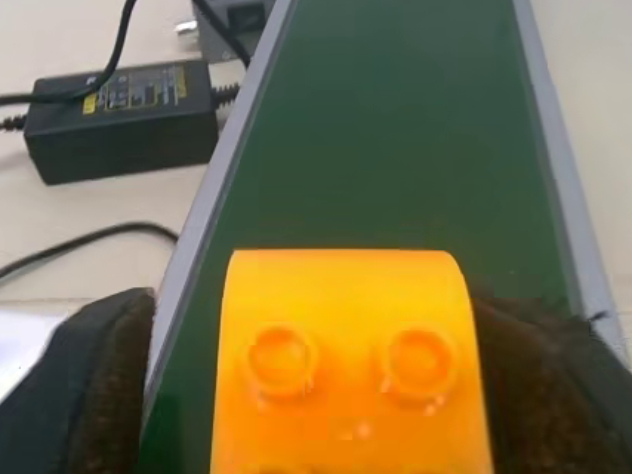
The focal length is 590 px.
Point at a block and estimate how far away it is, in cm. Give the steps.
Pixel: (348, 424)
Edges: (213, 426), (489, 426)
Apparent size = 489 - 213 = 276 px
Real size ≈ 3.5 cm
Distance = focal length × real size / apparent size = 590 × 3.5 / 276 = 7.5 cm
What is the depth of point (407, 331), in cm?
8.1
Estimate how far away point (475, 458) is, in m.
0.072
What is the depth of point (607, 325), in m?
0.121
